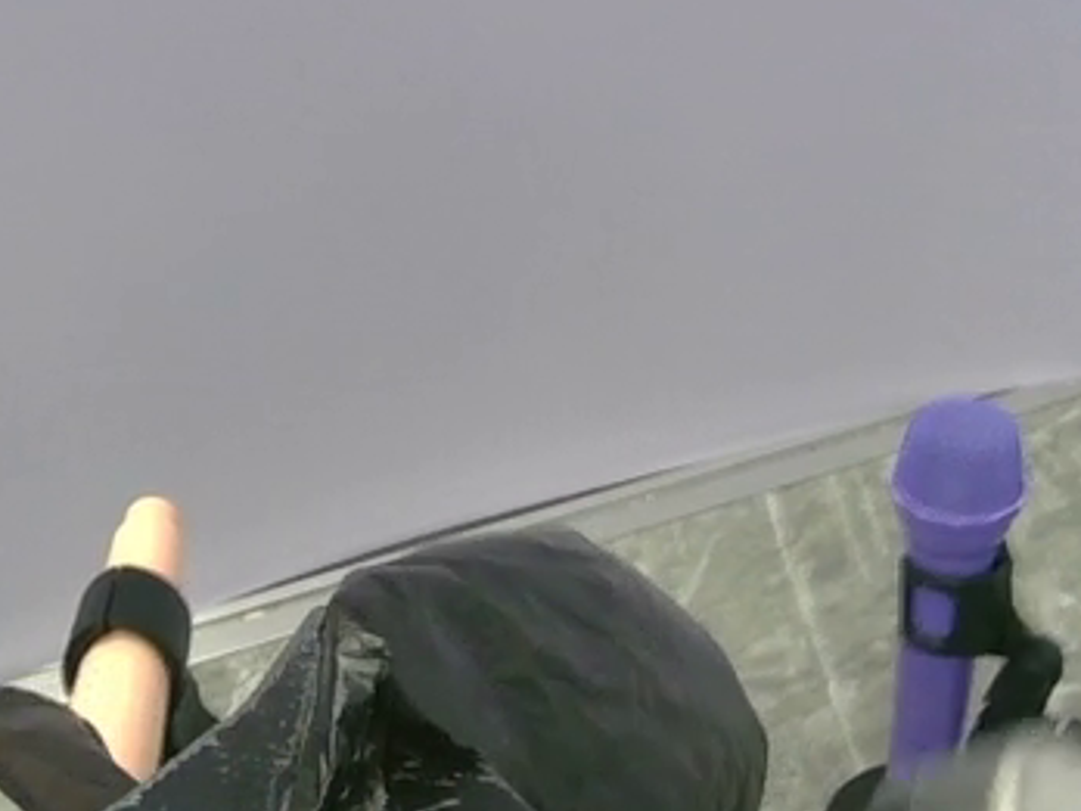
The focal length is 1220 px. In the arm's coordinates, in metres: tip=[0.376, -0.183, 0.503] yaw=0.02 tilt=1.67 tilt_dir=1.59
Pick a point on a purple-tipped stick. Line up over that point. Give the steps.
Purple-tipped stick: at (961, 467)
Spot straight below the gripper: below the image
Error right in the image: about 0.197 m
Error up in the image: about 0.236 m
Image right, in the arm's axes = (cos(yaw), sin(yaw)) = (cos(0.02), sin(0.02)) = (1.000, 0.020)
Image up, in the arm's axes = (-sin(yaw), cos(yaw)) = (-0.020, 1.000)
Move = error right * image right + error up * image up = 0.197 * (1.000, 0.020) + 0.236 * (-0.020, 1.000) = (0.192, 0.240) m
Target = tip + move = (0.376, -0.183) + (0.192, 0.240) = (0.568, 0.057) m
Length of the move = sqrt(0.192^2 + 0.240^2) = 0.307 m
Lined up already (within 0.02 m)? 0.307 >= 0.02, so no
